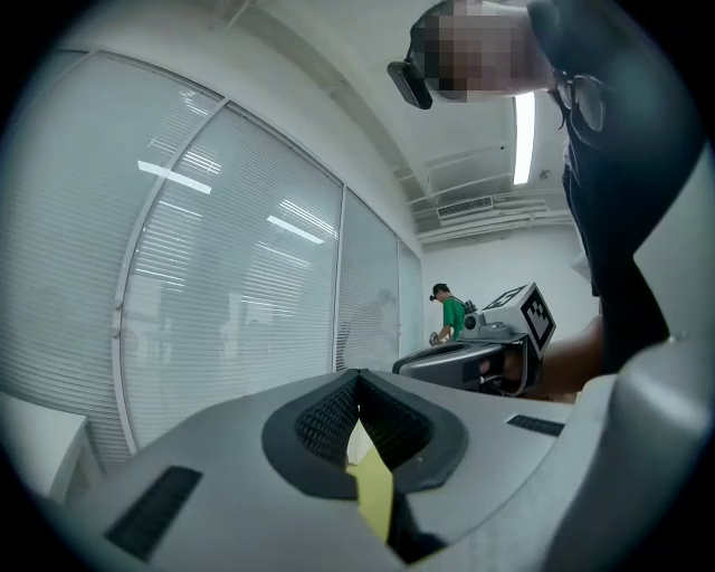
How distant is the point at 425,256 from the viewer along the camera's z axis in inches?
118.40

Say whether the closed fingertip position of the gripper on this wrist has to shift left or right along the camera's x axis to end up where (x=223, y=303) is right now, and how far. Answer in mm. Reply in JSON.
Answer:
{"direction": "left", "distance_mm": 604}

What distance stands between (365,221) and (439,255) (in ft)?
6.309

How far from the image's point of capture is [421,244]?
3.057 metres

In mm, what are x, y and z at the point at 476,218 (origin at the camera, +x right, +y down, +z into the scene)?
(1958, -1157, 2382)

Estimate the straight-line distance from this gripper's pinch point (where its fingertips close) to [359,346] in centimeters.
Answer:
125.3

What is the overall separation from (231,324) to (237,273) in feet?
0.774

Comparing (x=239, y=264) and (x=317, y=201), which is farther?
(x=317, y=201)

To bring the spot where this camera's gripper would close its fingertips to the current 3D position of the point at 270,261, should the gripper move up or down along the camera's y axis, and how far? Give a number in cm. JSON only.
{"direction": "up", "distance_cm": 18.5}

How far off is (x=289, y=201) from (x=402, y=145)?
1.920 metres

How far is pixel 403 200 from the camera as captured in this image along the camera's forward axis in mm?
2596

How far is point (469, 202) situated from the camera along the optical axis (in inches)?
93.49

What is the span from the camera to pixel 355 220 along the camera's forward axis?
4.707 ft

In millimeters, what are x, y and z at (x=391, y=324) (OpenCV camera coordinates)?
(340, 400, 1756)

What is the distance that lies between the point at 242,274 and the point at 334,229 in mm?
730

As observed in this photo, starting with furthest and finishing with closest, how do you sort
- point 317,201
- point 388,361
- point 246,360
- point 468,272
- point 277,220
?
point 468,272 → point 388,361 → point 317,201 → point 277,220 → point 246,360

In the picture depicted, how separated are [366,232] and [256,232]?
40.41 inches

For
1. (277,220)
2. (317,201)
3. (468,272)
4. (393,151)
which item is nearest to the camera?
(277,220)

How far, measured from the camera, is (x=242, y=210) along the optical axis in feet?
2.307

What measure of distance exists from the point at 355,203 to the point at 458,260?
7.090ft

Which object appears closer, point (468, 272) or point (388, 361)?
point (388, 361)

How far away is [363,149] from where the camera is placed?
1735mm

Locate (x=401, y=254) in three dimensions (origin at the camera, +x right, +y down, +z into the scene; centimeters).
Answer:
(56.4, -44.5, 220.3)

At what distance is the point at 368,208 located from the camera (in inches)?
64.45

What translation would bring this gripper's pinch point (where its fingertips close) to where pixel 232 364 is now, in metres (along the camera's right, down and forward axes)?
(-0.577, 0.296, 0.503)

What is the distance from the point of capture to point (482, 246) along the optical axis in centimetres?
250.7

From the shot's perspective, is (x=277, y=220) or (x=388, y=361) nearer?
(x=277, y=220)
